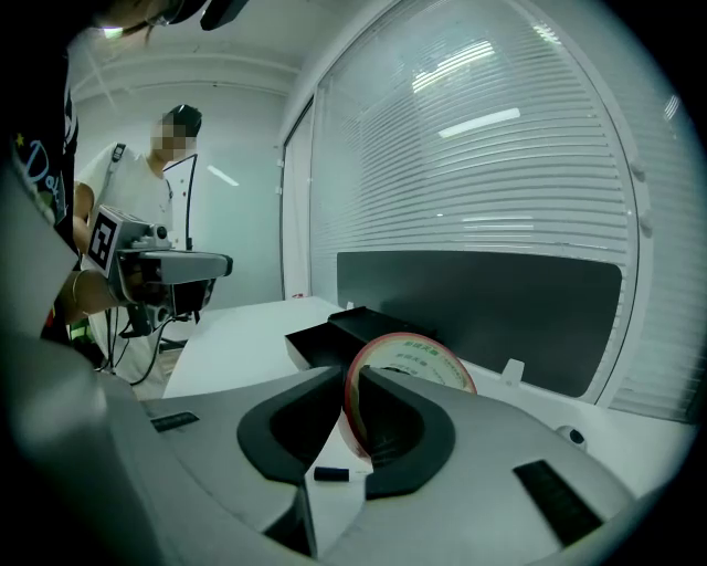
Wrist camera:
If I'm looking through this camera, how far away is the red-rimmed tape roll seen at (408, 364)? No need to be exact.
12 cm
Which one is more in the foreground, the spot at (360, 287) or the spot at (273, 199)?
the spot at (360, 287)
Let me know the depth of the black box seen at (331, 335). No need to be exact.
44 cm
How far apart are the black box seen at (331, 335) and the red-rimmed tape roll seen at (408, 364) in real space, point to point? No need to be exact.
34 cm
